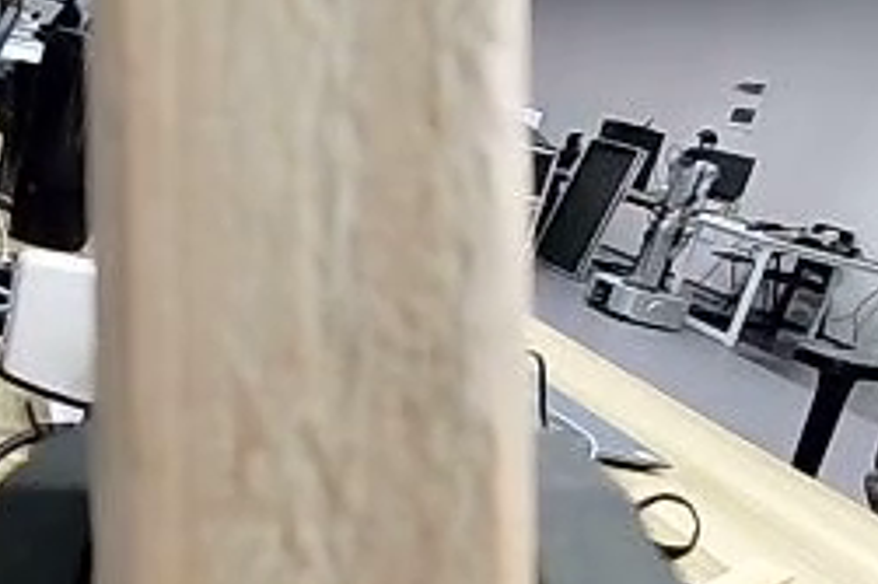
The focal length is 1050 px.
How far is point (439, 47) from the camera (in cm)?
5.8
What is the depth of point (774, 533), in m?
0.79
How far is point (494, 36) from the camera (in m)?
0.06
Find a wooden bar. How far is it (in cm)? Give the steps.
Position in the image: (313, 480)
Opposite edges: (98, 433), (528, 430)
Size in the image = √((528 − 98)² + (433 − 430)²) = 430 px
Actual size ≈ 2.4 cm
Distance from the camera = focal length × actual size ÷ size in the image = 1050 × 2.4 ÷ 430 = 5.9 cm
